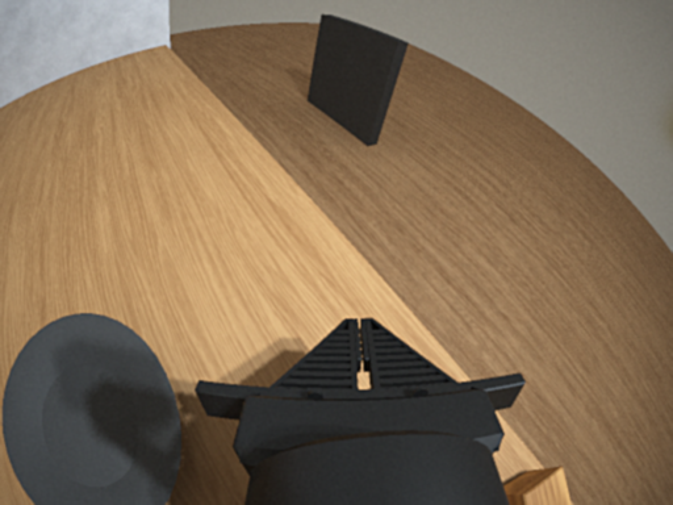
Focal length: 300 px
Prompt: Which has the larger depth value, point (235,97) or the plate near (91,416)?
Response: point (235,97)

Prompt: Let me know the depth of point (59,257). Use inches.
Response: 7.3

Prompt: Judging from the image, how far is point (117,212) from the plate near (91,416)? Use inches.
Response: 7.2

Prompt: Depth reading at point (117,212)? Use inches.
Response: 8.9

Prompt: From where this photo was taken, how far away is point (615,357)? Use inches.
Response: 37.9

